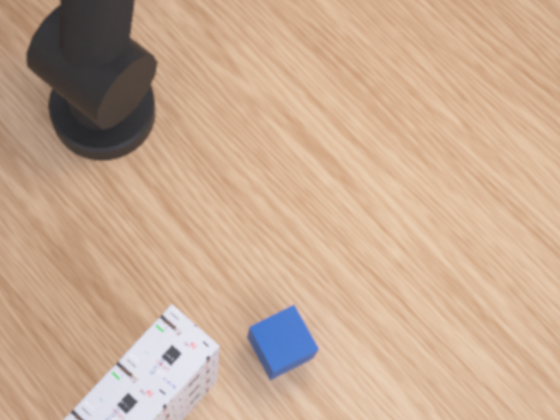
spatial distance point (82,144) to the block at (282,341) (m) ... 0.36
spatial distance point (103,110) to point (474,243) (m) ... 0.49
spatial distance point (47,353) to the box at (144,395) (m) ... 0.27
spatial distance point (160,92) to point (117,105) (m) ... 0.16
less depth (the block at (282,341) vs the box at (144,395)) ... box
depth of point (61,243) (m) ... 1.11
lens-to-point (160,92) distance (m) ... 1.19
camera-to-point (47,353) distance (m) ... 1.06
